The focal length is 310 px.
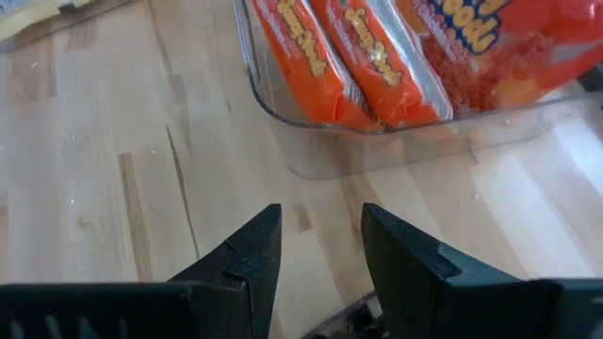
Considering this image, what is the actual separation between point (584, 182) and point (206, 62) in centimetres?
33.4

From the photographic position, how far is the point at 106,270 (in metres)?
0.224

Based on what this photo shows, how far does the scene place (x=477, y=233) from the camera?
23.0 centimetres

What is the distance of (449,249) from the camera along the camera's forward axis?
0.073 metres

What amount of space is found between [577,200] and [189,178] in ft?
0.992

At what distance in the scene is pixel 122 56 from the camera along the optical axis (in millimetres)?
295

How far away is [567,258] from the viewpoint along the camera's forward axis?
0.222 metres

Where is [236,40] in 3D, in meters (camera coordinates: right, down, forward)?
(-0.059, -0.123, 0.300)

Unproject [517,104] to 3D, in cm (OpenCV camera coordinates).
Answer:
(15.3, -4.5, 21.5)

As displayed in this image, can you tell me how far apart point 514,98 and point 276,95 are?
0.593 feet

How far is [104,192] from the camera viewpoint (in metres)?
0.245

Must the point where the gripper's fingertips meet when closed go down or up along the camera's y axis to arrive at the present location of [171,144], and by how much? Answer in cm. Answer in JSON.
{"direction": "up", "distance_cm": 3.8}

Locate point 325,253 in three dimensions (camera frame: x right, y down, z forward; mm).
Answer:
(20, 62, 226)

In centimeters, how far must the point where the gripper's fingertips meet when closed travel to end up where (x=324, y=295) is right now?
12.7

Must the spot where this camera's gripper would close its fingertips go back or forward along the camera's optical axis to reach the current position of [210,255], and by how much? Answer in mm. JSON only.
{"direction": "back", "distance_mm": 39}

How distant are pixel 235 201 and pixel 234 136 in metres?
0.056

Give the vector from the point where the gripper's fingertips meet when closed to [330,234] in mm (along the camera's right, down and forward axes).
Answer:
(13, 30, 122)

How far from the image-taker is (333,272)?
8.69 inches

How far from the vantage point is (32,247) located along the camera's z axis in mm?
231

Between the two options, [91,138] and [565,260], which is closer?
[565,260]

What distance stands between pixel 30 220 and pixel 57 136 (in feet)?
0.241

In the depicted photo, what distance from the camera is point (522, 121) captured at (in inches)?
10.39

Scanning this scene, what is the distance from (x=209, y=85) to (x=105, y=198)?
12.7 cm

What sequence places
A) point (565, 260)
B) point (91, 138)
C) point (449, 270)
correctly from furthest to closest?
point (91, 138), point (565, 260), point (449, 270)

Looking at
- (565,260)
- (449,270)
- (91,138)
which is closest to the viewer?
(449,270)

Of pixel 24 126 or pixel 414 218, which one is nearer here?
pixel 414 218
